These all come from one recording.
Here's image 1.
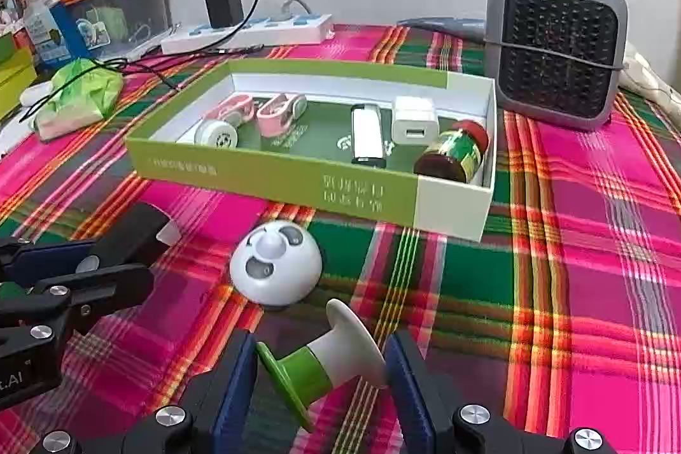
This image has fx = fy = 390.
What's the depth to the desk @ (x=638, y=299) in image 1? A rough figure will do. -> I'd estimate 15 centimetres.
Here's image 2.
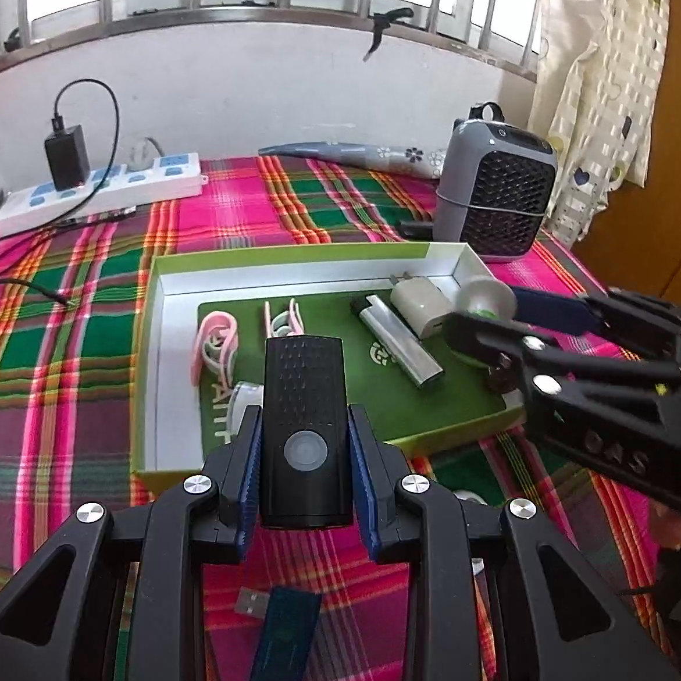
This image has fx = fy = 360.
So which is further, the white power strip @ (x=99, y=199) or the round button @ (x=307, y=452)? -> The white power strip sits farther back.
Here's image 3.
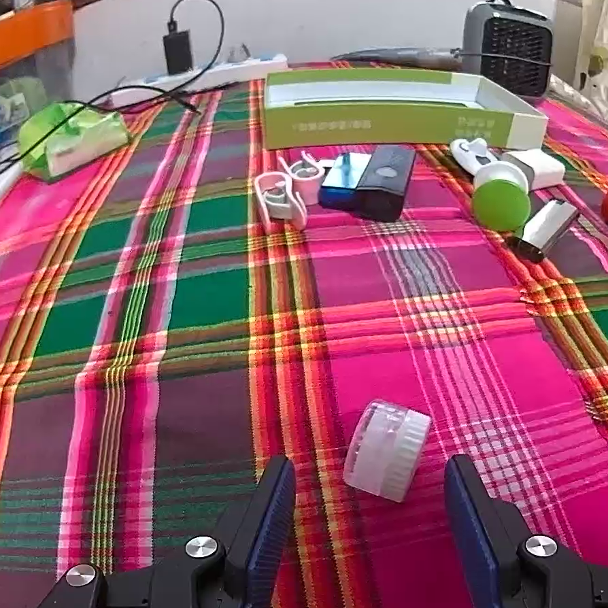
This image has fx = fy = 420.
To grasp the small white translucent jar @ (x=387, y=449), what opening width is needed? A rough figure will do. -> Looks like 2 centimetres.
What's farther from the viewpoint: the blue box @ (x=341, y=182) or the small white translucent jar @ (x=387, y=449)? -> Farther: the blue box
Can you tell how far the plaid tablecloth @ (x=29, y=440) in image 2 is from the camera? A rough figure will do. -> Roughly 16 centimetres from the viewpoint.
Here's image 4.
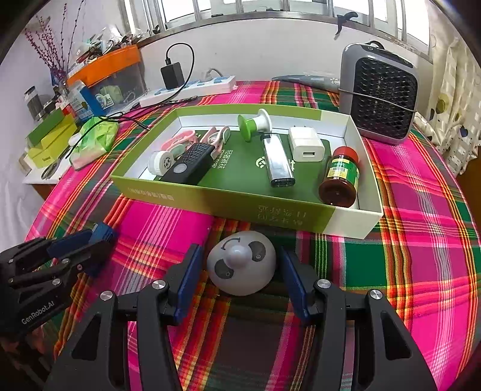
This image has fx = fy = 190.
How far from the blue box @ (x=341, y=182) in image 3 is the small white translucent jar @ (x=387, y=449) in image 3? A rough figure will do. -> Around 17 centimetres, point to point.
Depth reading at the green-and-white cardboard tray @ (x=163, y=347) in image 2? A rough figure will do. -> I'd say 21 centimetres.
